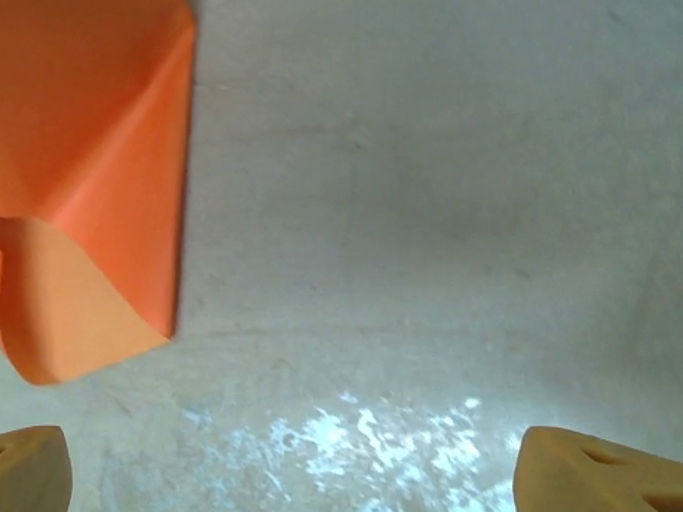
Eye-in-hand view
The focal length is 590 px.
> Which is nearest the camera out of the spot at pixel (x=98, y=395) and the spot at pixel (x=220, y=149)?
[A] the spot at pixel (x=220, y=149)
[B] the spot at pixel (x=98, y=395)
A
> Tell me the distance from the viewpoint to the spot at pixel (x=538, y=40).
[A] 22.8 centimetres
[B] 5.2 centimetres
[C] 10.9 centimetres
C
> is the spot at pixel (x=162, y=131) nearer to camera compared to the spot at pixel (x=654, y=382)
[A] No
[B] Yes
A
> Q: distance between the spot at pixel (x=538, y=40) and the spot at pixel (x=541, y=120)? Measure in centimeters.
1.4 centimetres
> the depth at the spot at pixel (x=340, y=27)?
[A] 3.1 centimetres
[B] 12.4 centimetres
[C] 1.5 centimetres
[D] 6.2 centimetres
B
> What is the distance between the camera and the spot at pixel (x=541, y=120)?
[A] 22.9 centimetres
[B] 11.1 centimetres
B
